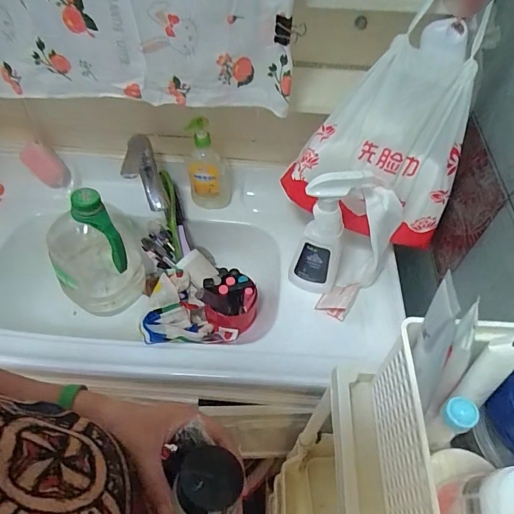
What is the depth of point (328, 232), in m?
0.618
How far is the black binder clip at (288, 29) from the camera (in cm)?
50.8
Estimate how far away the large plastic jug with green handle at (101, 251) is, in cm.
75.9
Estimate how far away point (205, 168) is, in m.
0.777
